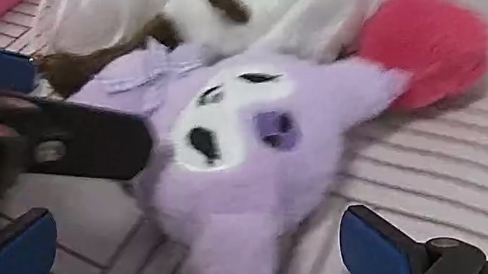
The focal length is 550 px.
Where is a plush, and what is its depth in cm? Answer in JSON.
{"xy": [248, 132], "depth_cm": 16.4}
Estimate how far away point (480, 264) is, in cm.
8.4
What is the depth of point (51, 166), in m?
0.130
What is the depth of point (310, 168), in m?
0.164
